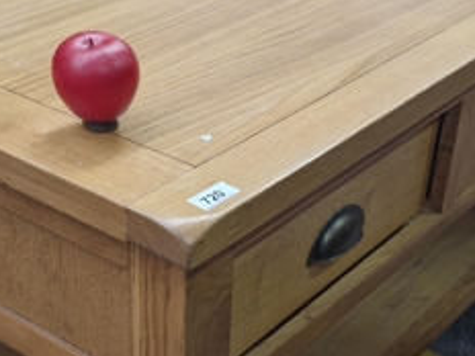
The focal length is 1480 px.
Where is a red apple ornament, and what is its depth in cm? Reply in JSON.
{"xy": [95, 78], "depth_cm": 134.1}
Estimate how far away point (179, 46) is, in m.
1.55
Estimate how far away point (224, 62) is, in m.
1.52
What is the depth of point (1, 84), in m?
1.44
